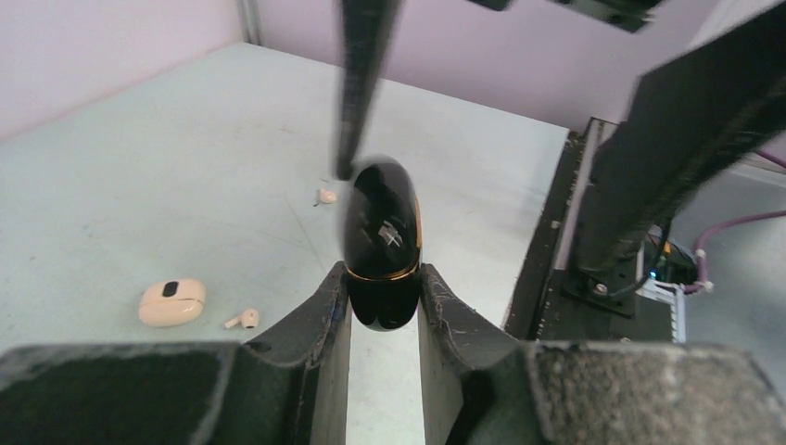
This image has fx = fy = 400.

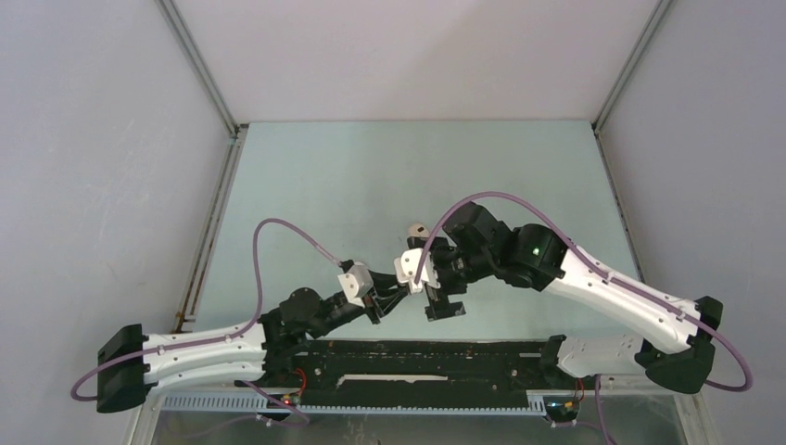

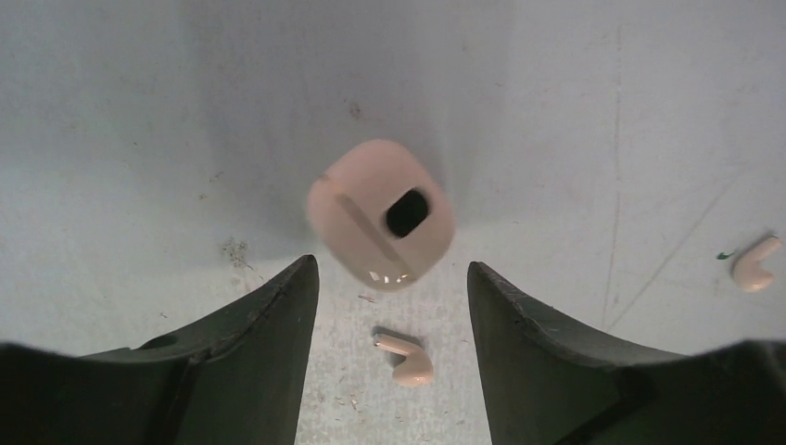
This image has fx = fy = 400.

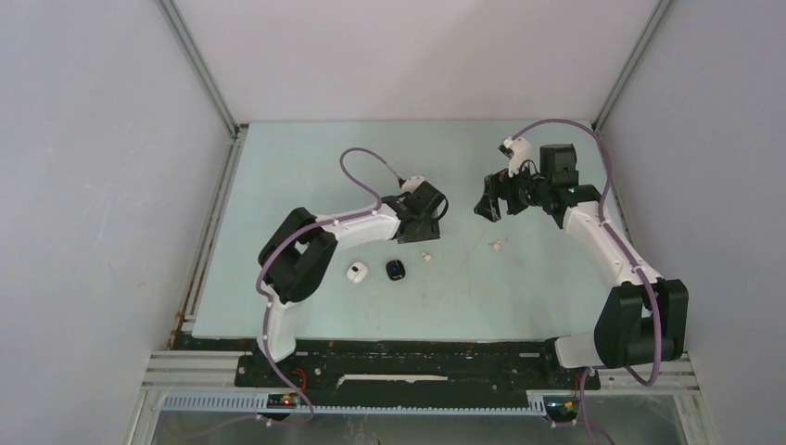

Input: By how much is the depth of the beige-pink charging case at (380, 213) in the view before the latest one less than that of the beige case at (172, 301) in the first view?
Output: 22.1 cm
